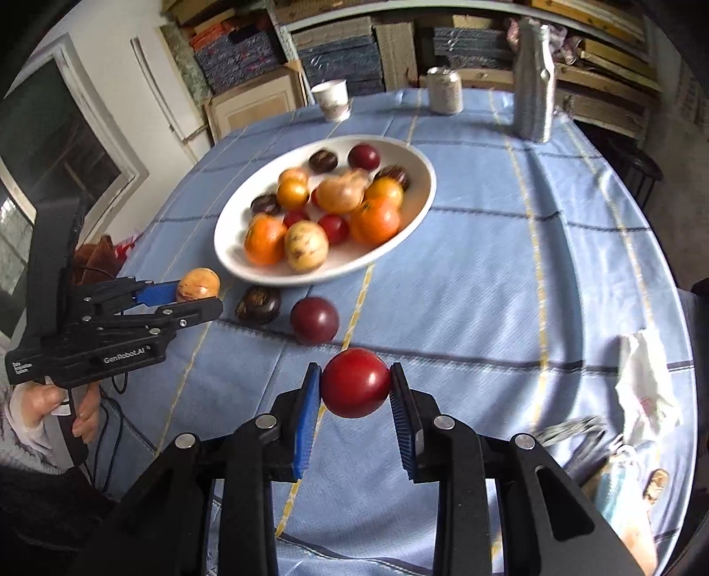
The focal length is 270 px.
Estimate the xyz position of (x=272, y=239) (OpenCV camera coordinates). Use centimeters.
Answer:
(-7.7, -5.8, 24.0)

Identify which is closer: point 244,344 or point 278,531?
point 278,531

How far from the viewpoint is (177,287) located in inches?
7.39

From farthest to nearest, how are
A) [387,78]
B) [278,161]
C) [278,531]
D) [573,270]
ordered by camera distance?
[387,78]
[278,161]
[573,270]
[278,531]

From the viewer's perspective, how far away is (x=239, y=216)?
0.321 m

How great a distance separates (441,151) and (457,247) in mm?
191

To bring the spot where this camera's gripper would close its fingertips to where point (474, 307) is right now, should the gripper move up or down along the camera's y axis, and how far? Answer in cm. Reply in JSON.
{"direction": "up", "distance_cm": 3.3}

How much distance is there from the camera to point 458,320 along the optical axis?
0.670 feet

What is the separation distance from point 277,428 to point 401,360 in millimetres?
138

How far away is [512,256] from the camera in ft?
0.726

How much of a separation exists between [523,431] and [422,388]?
82 mm

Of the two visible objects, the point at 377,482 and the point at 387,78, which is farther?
the point at 387,78

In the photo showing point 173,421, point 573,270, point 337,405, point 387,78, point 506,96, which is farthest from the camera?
point 387,78

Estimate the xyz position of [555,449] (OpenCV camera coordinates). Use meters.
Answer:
(0.131, 0.097, 0.125)

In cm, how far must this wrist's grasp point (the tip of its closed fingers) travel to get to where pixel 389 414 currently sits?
7.0

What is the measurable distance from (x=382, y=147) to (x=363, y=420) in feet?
1.039

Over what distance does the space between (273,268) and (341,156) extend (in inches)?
7.94

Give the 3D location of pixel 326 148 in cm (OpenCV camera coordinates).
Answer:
(-4.3, -22.1, 34.6)

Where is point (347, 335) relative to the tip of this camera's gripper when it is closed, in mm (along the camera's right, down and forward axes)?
(-8, -10, 92)

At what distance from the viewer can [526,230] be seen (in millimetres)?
231

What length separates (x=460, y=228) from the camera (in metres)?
0.252

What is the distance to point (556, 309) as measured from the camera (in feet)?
0.599

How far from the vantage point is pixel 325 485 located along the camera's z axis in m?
0.161

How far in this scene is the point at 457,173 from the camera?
30.0cm

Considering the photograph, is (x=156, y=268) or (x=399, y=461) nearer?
(x=399, y=461)

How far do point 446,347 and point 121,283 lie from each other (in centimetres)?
27.6

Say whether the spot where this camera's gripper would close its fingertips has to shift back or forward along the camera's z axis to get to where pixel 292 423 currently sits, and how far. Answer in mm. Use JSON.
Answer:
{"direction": "back", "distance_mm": 52}
